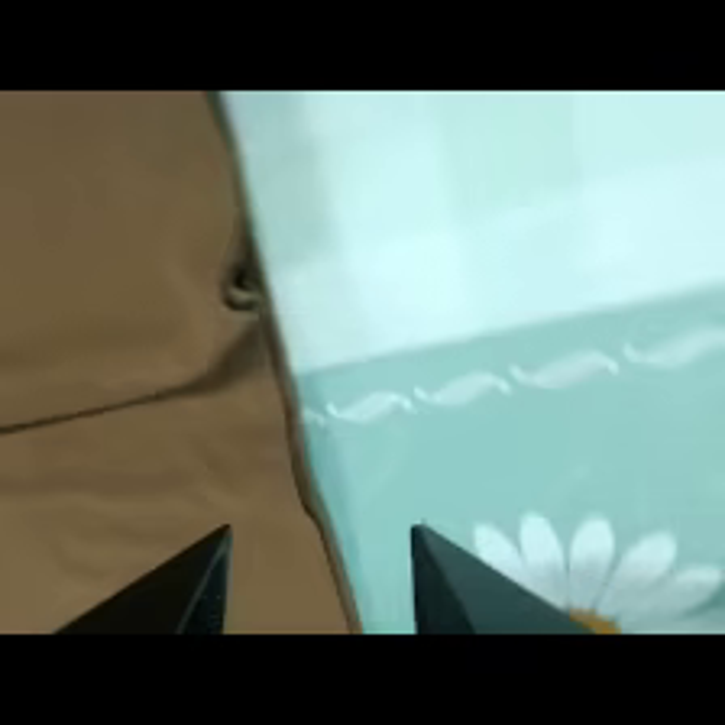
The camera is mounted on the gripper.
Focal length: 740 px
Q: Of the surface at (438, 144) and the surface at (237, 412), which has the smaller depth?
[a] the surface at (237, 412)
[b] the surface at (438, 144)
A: b
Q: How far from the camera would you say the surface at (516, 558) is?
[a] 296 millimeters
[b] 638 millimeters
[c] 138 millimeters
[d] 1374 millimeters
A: a
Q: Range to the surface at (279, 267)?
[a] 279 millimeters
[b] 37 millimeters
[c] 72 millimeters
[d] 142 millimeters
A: a
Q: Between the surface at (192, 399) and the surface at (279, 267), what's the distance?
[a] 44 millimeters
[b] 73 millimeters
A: b
